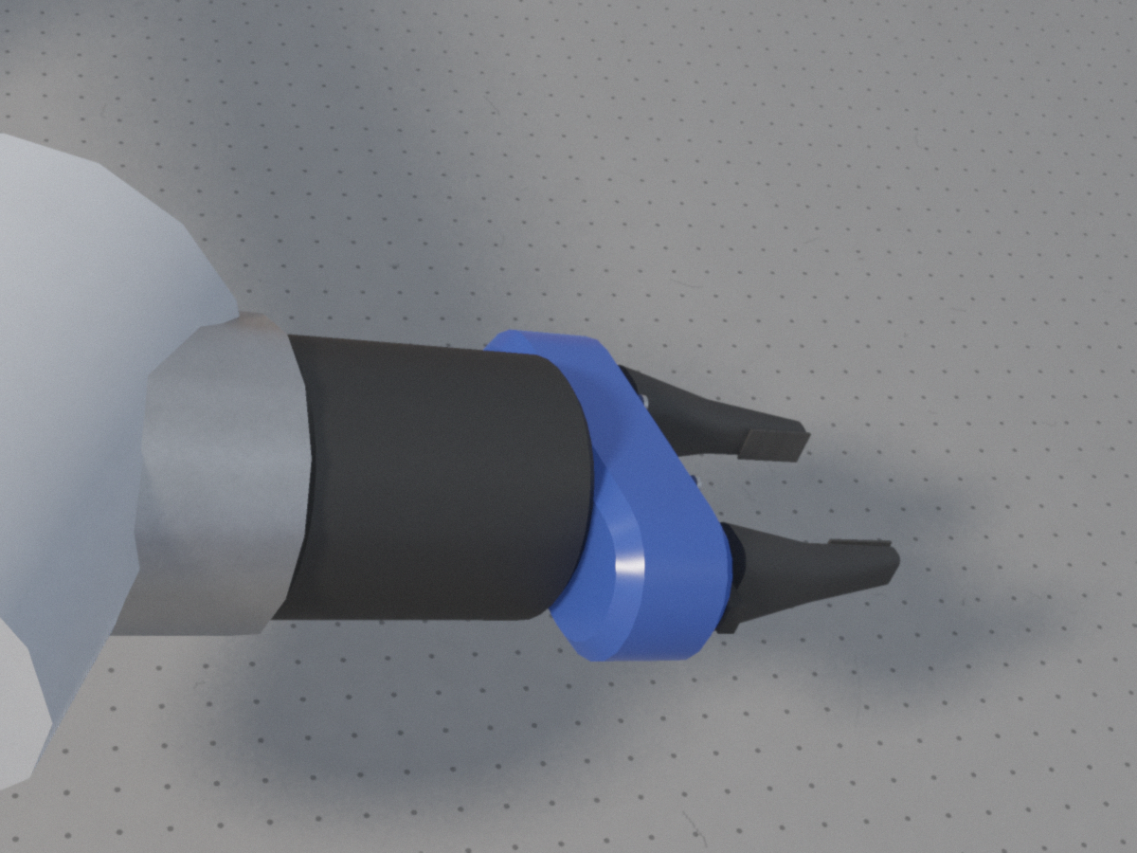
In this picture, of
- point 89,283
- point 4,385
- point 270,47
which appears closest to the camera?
point 4,385

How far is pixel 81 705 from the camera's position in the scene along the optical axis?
58.1cm

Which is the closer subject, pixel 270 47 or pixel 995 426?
pixel 995 426

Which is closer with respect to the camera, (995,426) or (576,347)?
(576,347)

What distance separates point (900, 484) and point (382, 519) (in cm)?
33.2

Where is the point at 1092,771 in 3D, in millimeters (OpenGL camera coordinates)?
(176, -116, -642)

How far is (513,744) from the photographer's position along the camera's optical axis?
1.978ft

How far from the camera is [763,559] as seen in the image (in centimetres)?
48.0

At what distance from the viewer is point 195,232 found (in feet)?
2.426

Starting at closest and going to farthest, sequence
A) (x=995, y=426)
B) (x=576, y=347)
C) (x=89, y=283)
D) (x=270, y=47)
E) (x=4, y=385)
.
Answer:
1. (x=4, y=385)
2. (x=89, y=283)
3. (x=576, y=347)
4. (x=995, y=426)
5. (x=270, y=47)

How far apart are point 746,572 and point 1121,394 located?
361 millimetres

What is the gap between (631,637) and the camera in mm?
457

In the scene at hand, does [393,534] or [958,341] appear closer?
[393,534]

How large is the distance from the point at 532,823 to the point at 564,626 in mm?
133

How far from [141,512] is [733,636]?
0.295 meters

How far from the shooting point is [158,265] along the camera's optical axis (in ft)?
1.366

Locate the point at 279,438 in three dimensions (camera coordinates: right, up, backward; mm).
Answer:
(-63, -3, -417)

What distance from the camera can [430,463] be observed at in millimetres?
439

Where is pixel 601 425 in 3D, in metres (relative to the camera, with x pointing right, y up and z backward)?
(0.008, 0.000, -0.484)

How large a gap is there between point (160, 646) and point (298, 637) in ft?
0.144

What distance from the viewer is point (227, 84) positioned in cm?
80.8

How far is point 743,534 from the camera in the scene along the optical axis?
1.584 feet

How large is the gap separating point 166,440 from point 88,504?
0.087 feet
